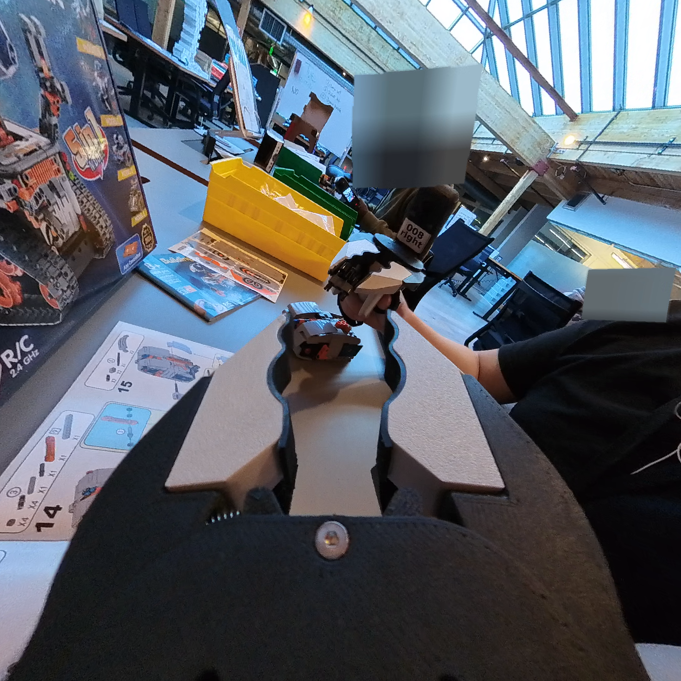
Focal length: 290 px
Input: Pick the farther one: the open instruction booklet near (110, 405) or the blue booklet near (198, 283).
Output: Looks like the blue booklet.
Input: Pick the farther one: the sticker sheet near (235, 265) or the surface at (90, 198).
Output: Looks like the sticker sheet near (235, 265).
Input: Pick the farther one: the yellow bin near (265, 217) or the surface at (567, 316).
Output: Looks like the surface at (567, 316).
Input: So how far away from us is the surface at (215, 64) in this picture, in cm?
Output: About 428.7 centimetres from the camera.
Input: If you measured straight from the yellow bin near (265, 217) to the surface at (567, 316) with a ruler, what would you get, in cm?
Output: They're about 168.9 centimetres apart.
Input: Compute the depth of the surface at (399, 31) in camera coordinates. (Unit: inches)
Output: 182.6 inches from the camera.
